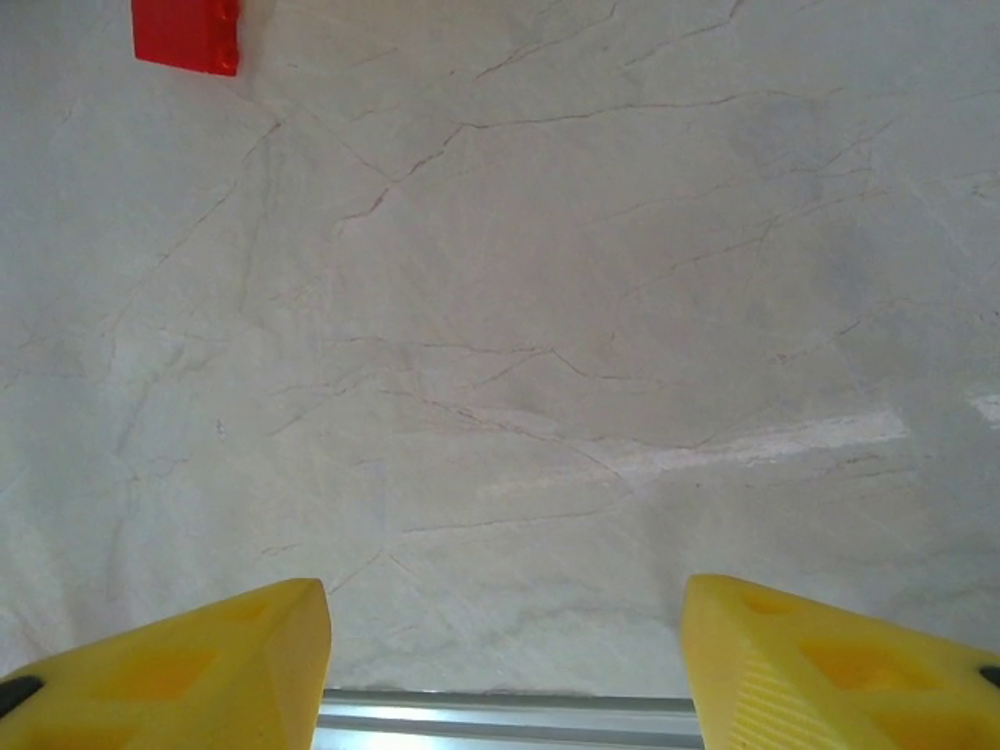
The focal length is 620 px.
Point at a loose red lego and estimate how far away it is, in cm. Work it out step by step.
Location: (186, 35)
Edge pixels: (133, 38), (238, 38)
Span in the image = 238 - 133 = 105 px
True span ≈ 4.3 cm
Distance = focal length · true span / span in the image = 620 · 4.3 / 105 = 25.4 cm
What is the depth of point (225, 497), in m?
0.336
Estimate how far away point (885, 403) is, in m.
0.191
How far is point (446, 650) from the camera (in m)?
0.306
